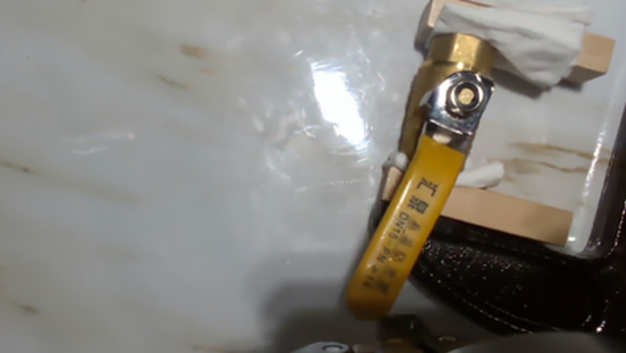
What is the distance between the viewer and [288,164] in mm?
269

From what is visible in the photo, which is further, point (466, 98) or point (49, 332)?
point (49, 332)

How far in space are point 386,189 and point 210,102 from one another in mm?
89

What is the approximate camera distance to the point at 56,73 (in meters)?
0.271

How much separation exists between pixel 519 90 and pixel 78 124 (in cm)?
19.9

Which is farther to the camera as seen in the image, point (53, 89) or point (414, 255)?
point (53, 89)

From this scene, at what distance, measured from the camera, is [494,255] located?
253 millimetres

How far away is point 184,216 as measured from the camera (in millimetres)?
269

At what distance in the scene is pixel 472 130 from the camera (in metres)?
0.231

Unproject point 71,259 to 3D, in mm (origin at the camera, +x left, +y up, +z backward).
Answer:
(109, -38, -268)

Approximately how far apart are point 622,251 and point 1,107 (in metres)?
0.279

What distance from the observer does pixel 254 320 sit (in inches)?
10.52

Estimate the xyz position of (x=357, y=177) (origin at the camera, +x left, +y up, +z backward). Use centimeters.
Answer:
(-2.0, -0.1, -26.9)

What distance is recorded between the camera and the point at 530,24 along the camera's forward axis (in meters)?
0.237

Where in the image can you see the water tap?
[456, 91]

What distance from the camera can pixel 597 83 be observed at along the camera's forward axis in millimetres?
271

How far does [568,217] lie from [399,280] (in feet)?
0.277

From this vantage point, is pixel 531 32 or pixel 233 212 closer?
pixel 531 32
